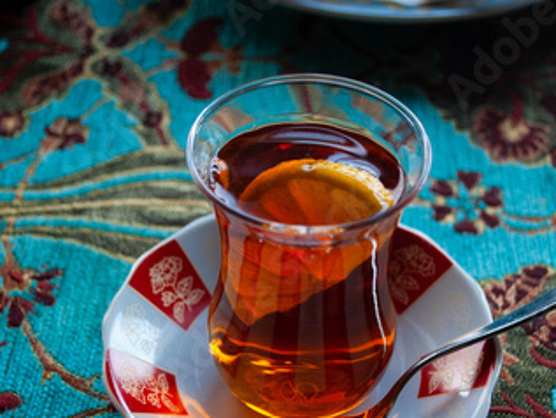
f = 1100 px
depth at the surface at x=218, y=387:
0.304 m
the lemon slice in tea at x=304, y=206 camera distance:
0.275 m
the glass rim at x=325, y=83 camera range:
0.297 m
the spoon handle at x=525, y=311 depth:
0.293 m
